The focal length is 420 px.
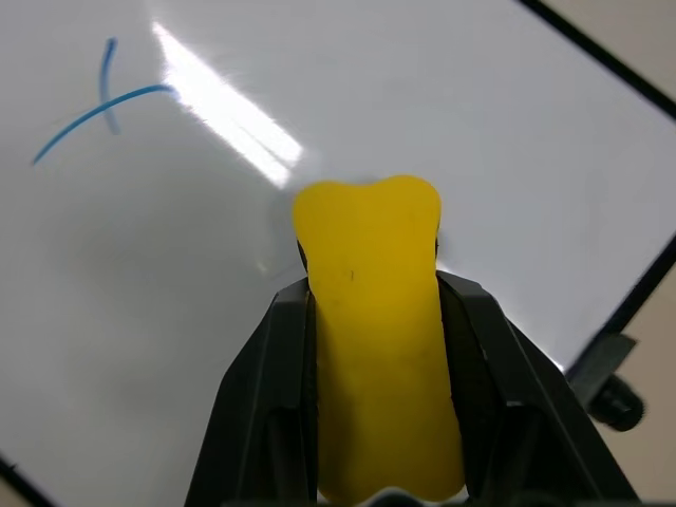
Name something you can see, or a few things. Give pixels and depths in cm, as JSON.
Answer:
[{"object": "yellow eraser", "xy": [375, 317], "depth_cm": 8.4}]

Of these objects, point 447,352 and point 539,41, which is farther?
point 539,41

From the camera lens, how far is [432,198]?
98 millimetres

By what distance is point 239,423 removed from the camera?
0.061 m

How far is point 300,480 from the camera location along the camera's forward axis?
66 millimetres

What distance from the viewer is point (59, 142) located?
0.121m

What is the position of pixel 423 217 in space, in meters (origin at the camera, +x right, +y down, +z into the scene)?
(0.021, -0.008, 0.095)

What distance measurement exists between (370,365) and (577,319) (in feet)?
0.226

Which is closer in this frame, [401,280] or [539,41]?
[401,280]

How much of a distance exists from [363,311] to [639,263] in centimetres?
8.6

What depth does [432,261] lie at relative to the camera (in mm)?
90

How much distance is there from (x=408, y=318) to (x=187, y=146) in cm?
8.2

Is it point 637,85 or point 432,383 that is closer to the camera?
point 432,383

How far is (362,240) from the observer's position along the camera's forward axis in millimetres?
92

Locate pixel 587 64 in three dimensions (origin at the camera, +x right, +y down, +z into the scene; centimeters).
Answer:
(7.6, -5.6, 12.3)

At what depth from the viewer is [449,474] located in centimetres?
7.6

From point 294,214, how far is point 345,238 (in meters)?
0.014

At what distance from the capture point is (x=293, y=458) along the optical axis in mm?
64
